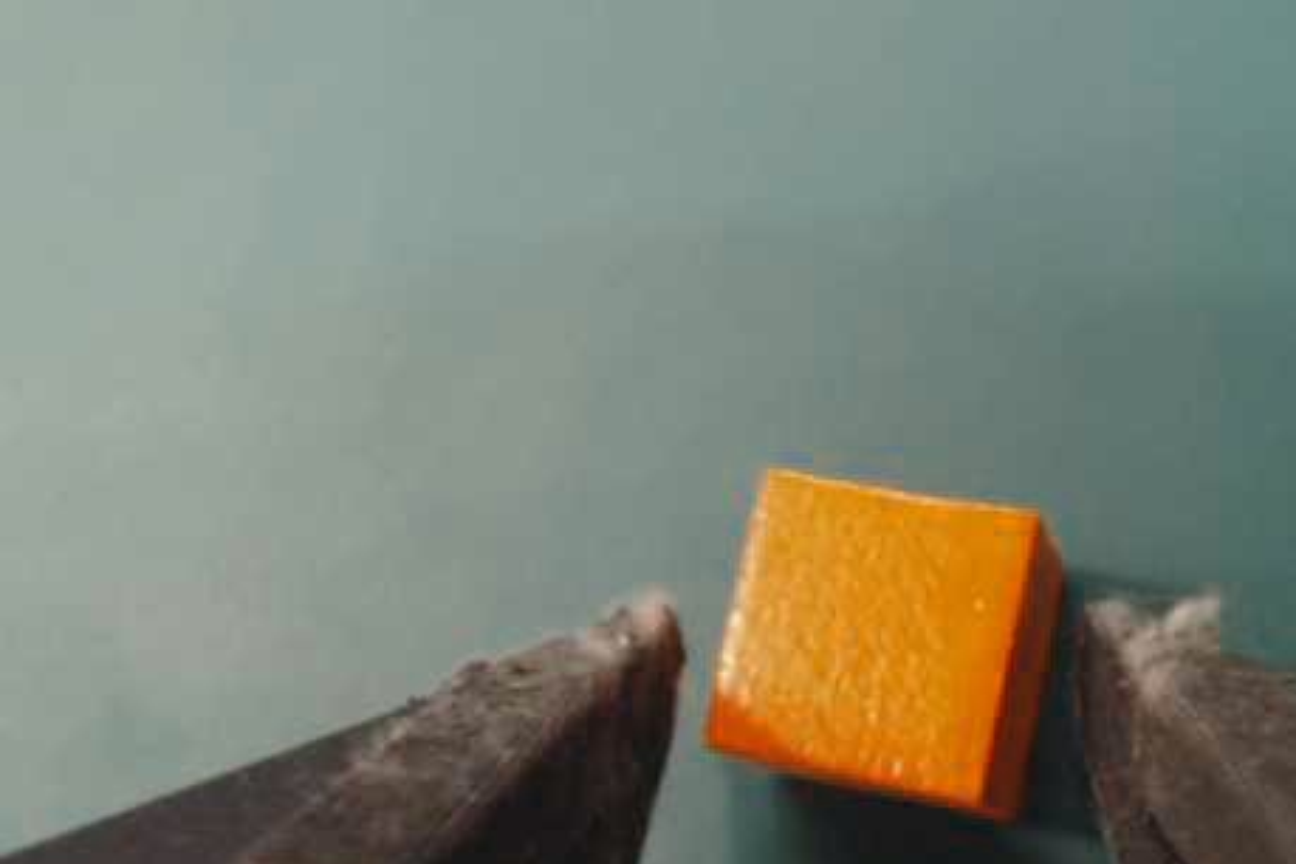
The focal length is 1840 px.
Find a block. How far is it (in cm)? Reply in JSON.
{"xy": [885, 642], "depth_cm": 13.7}
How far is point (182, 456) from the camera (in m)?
0.179
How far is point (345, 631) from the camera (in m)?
0.174
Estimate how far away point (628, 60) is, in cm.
17.7
